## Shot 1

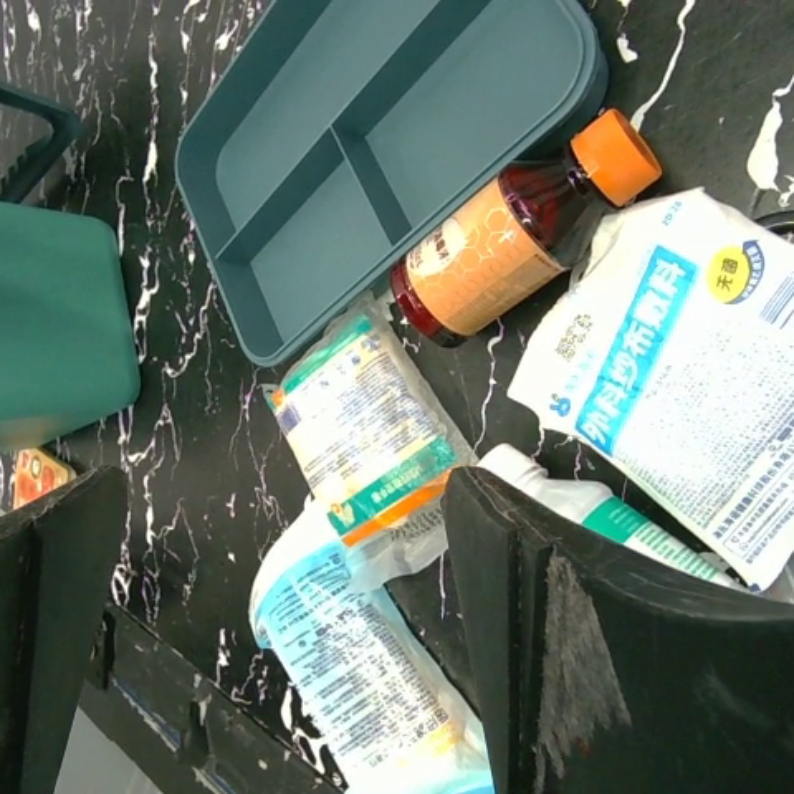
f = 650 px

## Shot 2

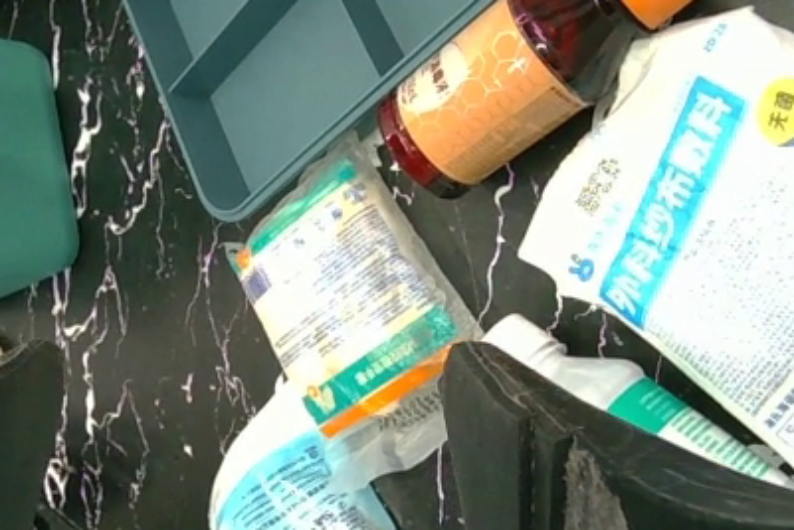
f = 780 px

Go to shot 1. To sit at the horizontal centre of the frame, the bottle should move left.
